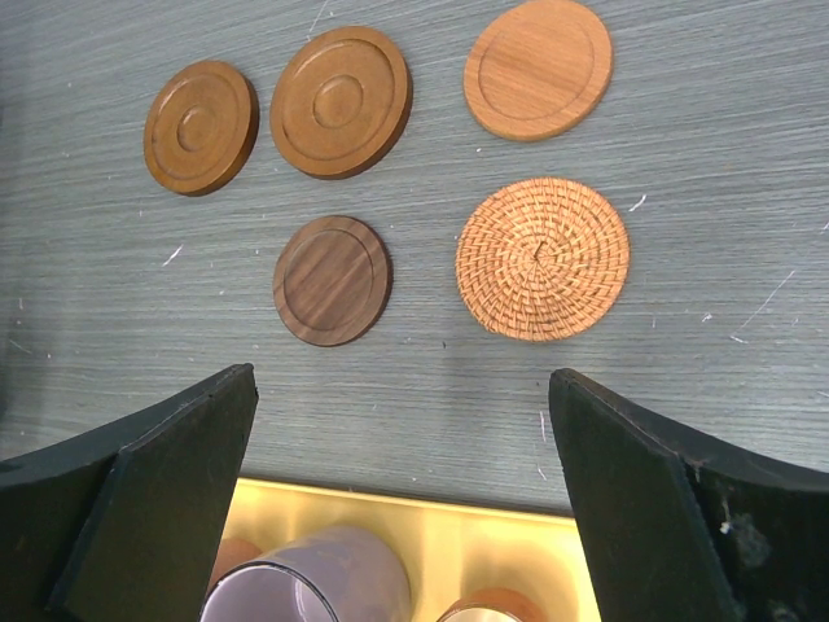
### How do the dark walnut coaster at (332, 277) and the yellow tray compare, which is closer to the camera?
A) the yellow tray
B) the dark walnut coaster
A

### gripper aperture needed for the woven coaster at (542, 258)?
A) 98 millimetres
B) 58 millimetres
A

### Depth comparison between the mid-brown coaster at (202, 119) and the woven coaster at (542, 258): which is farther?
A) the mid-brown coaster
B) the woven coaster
A

